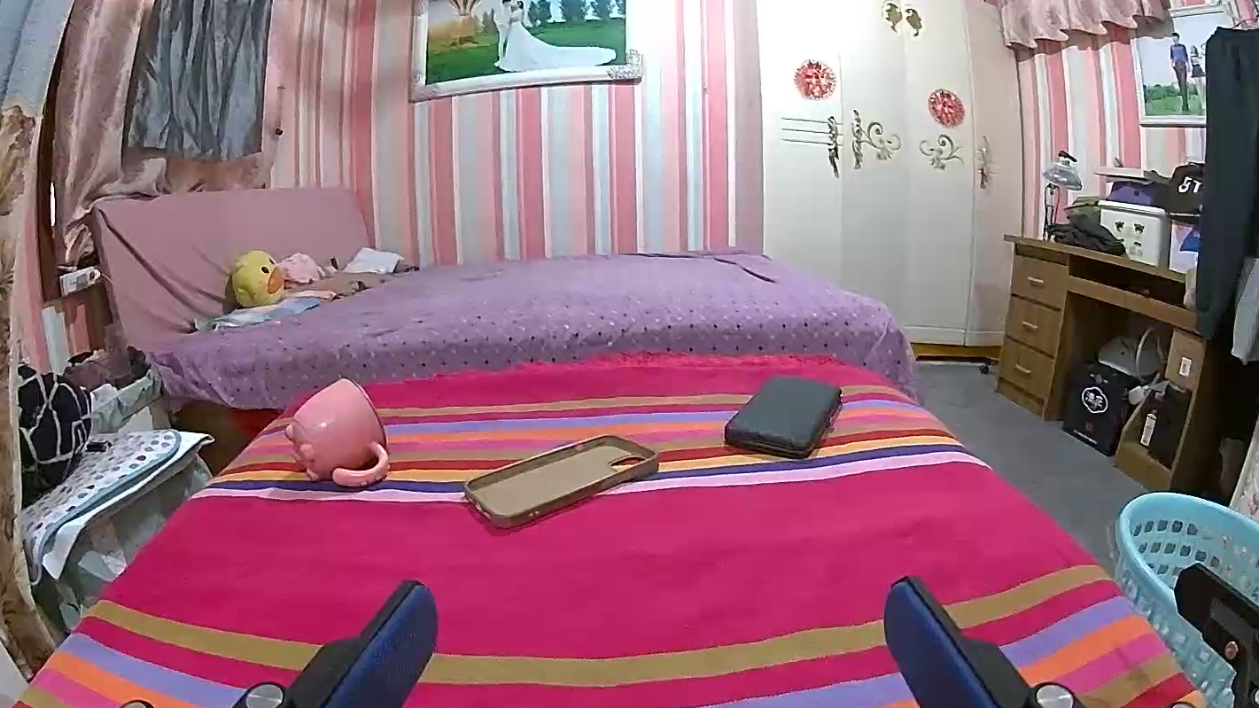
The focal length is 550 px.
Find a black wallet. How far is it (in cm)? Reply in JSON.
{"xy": [784, 416], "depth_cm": 49.1}
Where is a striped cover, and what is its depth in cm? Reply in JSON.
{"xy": [623, 578], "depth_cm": 30.7}
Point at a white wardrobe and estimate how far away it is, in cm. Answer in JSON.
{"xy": [871, 161], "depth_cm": 228.9}
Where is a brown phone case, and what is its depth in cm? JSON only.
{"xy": [563, 480], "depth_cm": 41.8}
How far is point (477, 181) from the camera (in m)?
2.754
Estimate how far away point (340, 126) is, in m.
2.473
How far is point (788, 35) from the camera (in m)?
2.046
